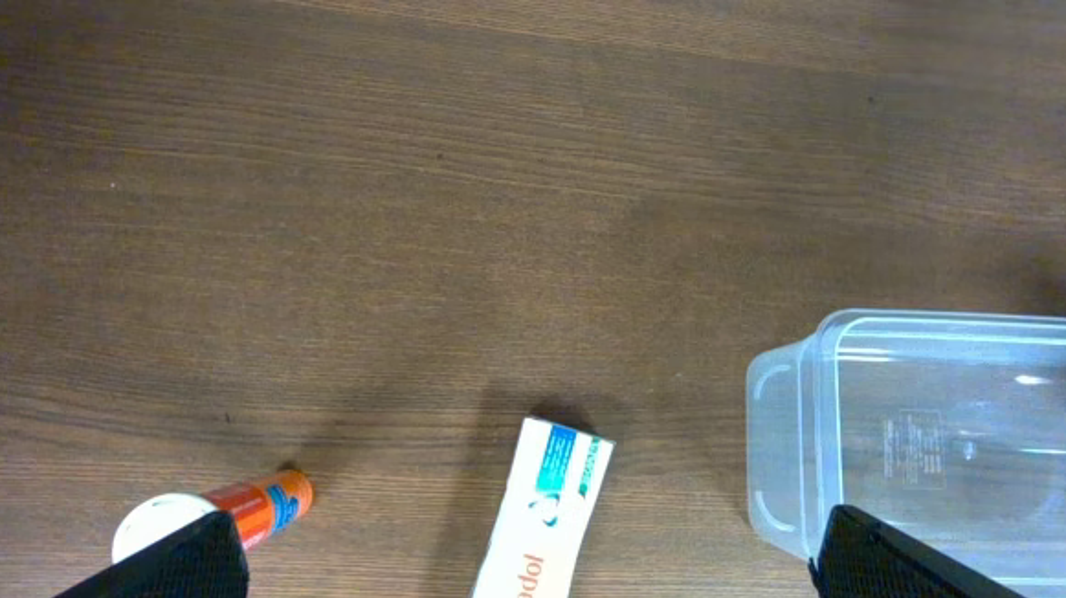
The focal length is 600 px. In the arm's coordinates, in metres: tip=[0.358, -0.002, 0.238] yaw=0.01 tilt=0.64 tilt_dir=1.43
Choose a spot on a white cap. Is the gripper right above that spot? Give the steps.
White cap: pixel (166, 512)
Spot straight below the gripper: (485, 465)
Offset right in the picture ~ -0.107 m
Offset up in the picture ~ -0.010 m
Picture right, in the arm's axes = (cos(yaw), sin(yaw)) = (cos(0.01), sin(0.01)) = (1.000, 0.010)
Picture up, in the arm's axes = (-sin(yaw), cos(yaw)) = (-0.010, 1.000)
Move = offset right * picture right + offset up * picture up = -0.107 * (1.000, 0.010) + (-0.010) * (-0.010, 1.000) = (-0.107, -0.011) m
New position = tip + move = (0.358, -0.002) + (-0.107, -0.011) = (0.251, -0.013) m
Length of the move = sqrt((-0.107)**2 + (-0.011)**2) = 0.108 m
Lined up (within 0.02 m)? 0.108 >= 0.02, so no
